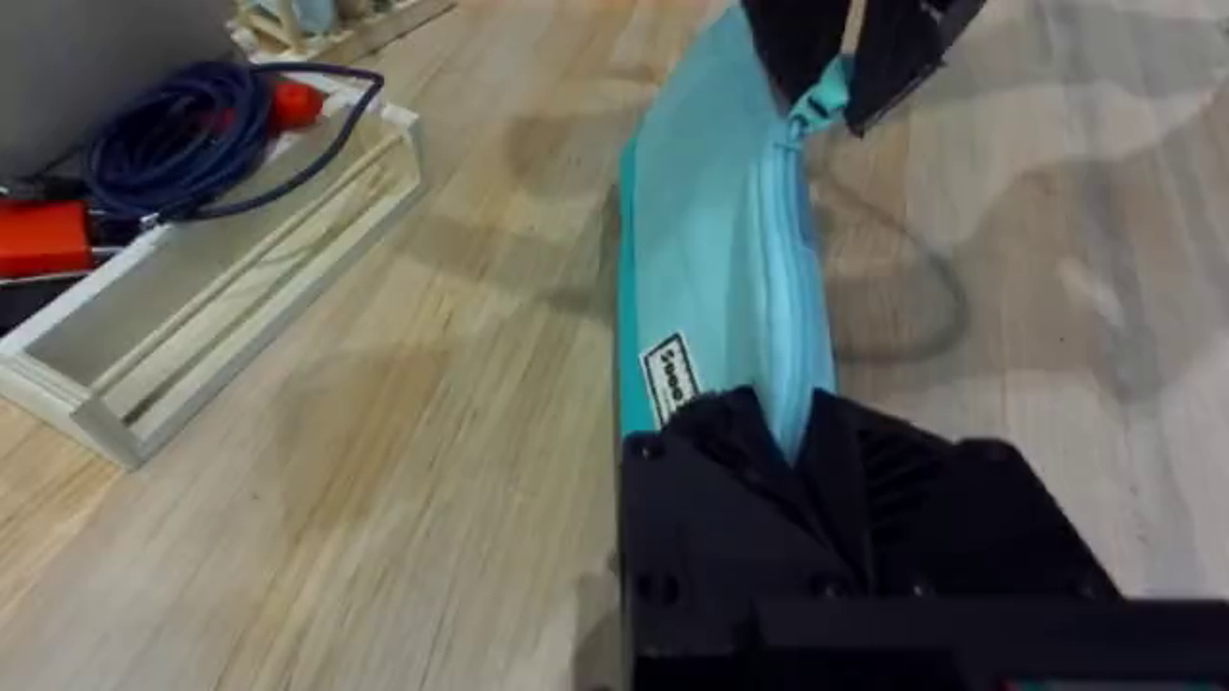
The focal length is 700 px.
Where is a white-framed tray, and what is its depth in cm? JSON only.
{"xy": [214, 271], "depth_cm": 29.0}
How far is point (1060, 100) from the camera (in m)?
0.428
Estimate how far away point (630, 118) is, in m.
0.393
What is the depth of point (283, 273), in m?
0.301
